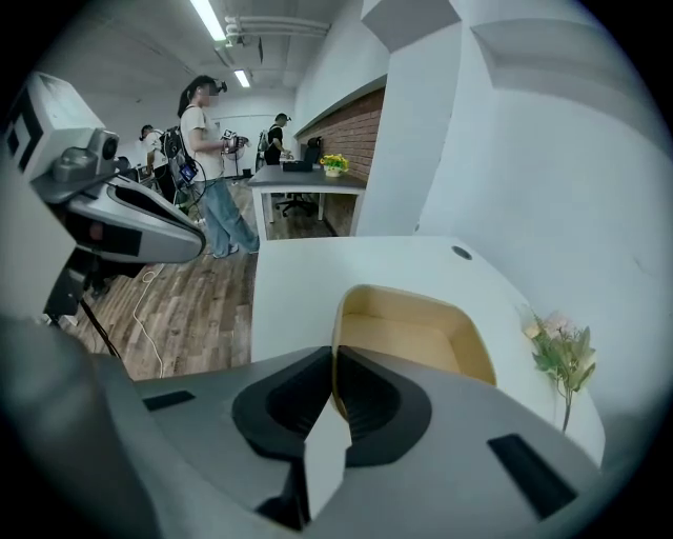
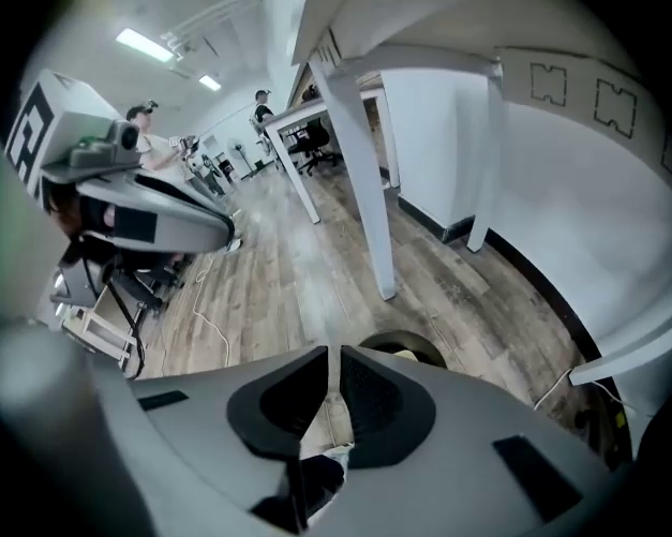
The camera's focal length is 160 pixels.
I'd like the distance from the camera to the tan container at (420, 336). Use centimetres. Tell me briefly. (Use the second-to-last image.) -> Depth: 16.3 centimeters.
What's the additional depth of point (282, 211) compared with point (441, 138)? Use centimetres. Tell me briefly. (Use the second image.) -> Roughly 115.6 centimeters farther from the camera.
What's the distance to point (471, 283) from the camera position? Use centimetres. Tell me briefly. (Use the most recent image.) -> Roughly 57.5 centimeters.
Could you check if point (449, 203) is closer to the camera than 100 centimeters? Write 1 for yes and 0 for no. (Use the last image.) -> 1
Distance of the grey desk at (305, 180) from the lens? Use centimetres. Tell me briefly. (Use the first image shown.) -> 95.8 centimeters.
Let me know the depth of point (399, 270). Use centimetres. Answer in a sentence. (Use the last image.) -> The depth is 73.3 centimeters.
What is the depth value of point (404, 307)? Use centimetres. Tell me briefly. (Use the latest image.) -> 62.2 centimeters.
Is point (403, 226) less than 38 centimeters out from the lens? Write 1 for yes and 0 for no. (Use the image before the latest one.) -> 0
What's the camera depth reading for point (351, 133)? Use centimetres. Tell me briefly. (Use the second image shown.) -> Close to 23.3 centimeters.
